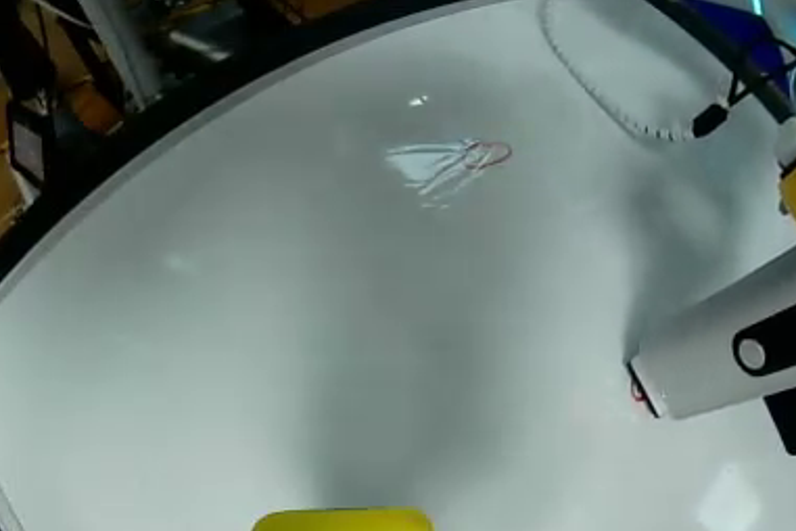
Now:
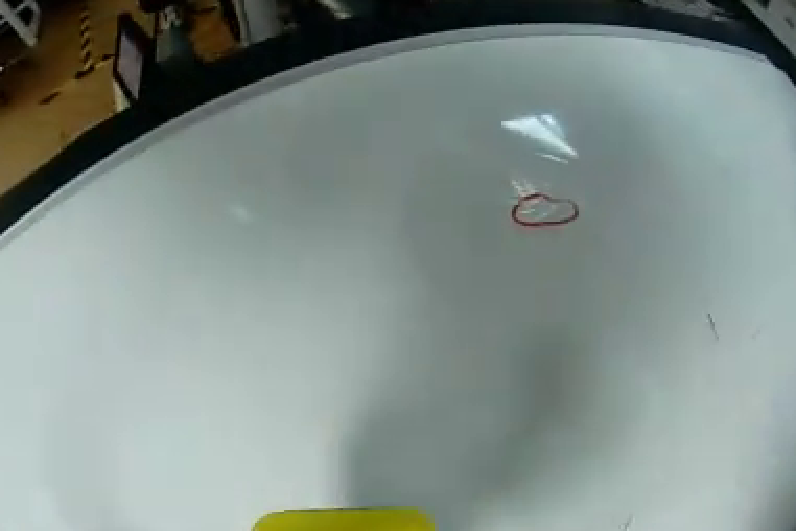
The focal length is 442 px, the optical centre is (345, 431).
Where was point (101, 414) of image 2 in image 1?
[153, 422]
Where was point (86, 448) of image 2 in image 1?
[146, 460]
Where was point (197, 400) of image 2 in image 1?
[251, 375]
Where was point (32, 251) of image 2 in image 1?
[27, 302]
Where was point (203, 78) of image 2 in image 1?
[152, 115]
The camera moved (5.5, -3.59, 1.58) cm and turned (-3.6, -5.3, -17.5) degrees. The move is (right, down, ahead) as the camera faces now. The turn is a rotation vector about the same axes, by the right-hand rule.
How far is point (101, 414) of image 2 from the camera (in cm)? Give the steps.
In image 1: (153, 422)
Lens distortion: too large to triangulate
Depth ≈ 20.3 cm
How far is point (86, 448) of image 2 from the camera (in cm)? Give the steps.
In image 1: (146, 460)
Lens distortion: too large to triangulate
Depth ≈ 20.3 cm
